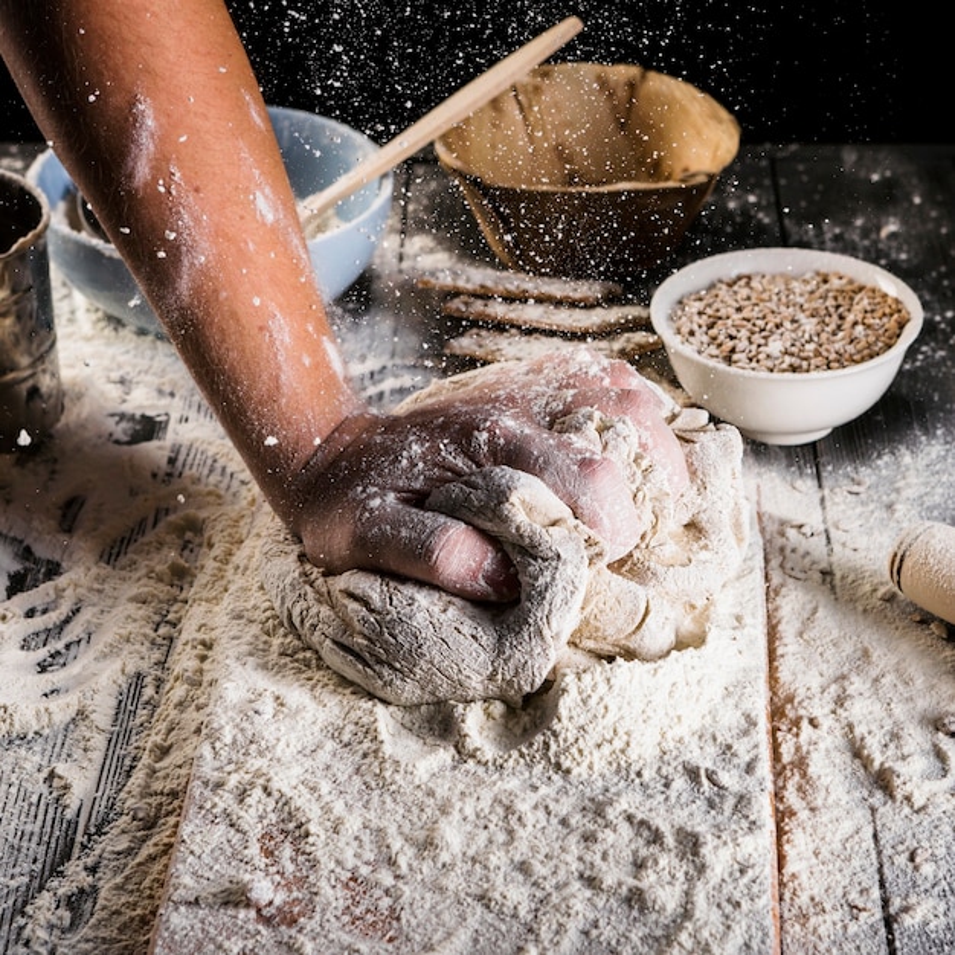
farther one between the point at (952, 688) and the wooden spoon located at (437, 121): the wooden spoon located at (437, 121)
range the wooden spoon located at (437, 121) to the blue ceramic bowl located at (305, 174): 12.1 cm
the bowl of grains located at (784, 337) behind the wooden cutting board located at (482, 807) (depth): 23.2 cm
